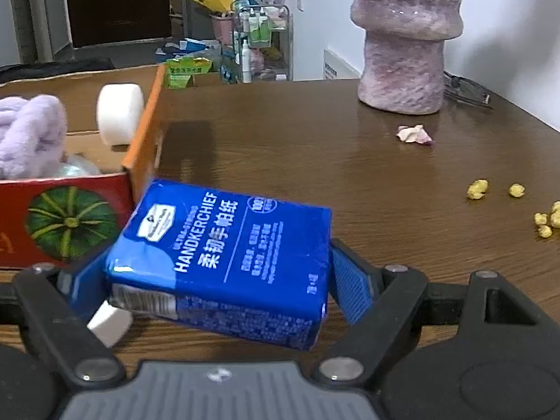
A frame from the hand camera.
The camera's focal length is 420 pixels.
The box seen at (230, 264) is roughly 7 cm across.
